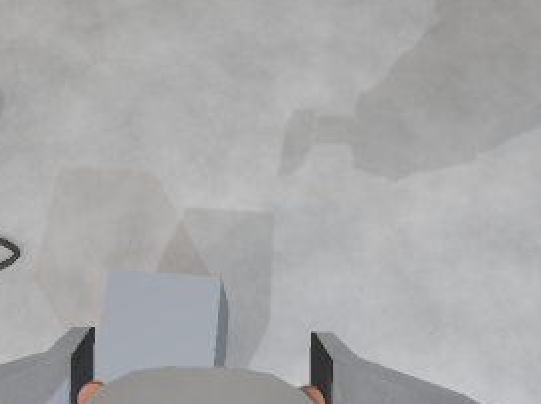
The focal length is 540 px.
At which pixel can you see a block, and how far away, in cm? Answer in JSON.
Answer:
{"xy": [161, 323], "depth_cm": 25.6}

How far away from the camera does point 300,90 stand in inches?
15.44

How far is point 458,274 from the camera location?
34.5 centimetres

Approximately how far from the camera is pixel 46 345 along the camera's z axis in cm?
32.2

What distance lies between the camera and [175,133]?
37.7 centimetres

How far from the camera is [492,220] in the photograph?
358mm

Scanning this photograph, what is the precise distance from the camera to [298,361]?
1.063 ft

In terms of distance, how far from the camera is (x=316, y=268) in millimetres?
344
